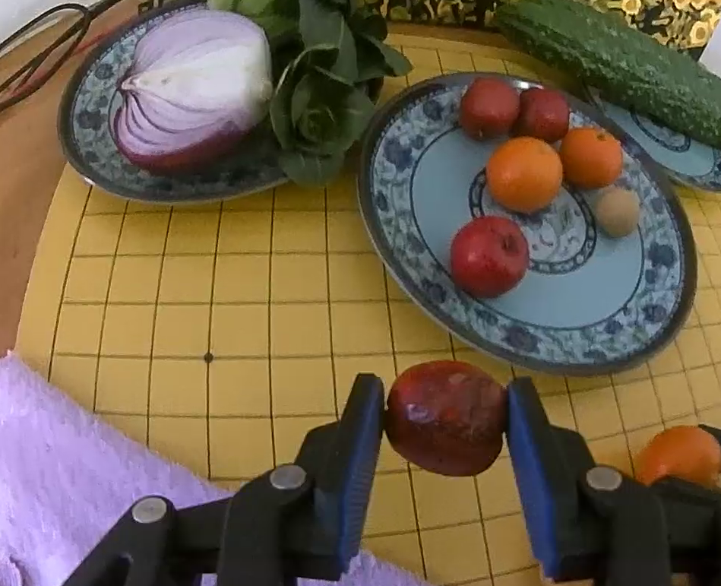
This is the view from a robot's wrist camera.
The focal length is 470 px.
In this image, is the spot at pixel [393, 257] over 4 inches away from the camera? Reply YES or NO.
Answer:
YES
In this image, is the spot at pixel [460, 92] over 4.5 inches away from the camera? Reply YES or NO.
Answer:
YES
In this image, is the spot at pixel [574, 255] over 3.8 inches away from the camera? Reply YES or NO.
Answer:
YES
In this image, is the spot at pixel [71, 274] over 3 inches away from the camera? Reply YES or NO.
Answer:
YES
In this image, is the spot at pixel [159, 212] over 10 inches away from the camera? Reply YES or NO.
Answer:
NO
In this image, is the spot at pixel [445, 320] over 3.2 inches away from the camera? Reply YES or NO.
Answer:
YES
